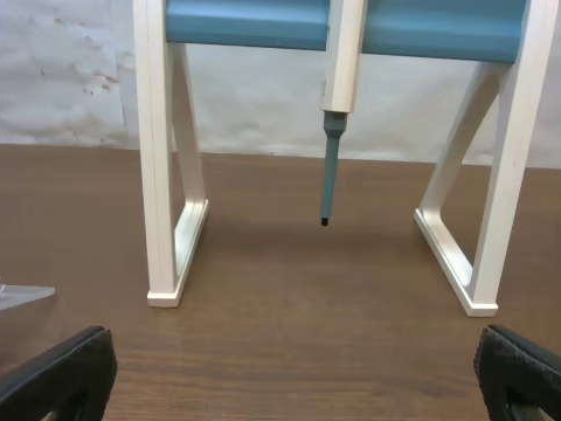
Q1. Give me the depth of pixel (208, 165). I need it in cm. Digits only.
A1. 58.7

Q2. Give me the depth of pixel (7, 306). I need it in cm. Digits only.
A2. 33.3

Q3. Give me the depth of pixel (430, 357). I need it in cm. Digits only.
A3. 30.4

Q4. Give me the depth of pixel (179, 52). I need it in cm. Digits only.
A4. 31.1

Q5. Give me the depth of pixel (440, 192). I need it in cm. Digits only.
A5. 43.7

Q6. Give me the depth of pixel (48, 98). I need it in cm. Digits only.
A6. 58.9

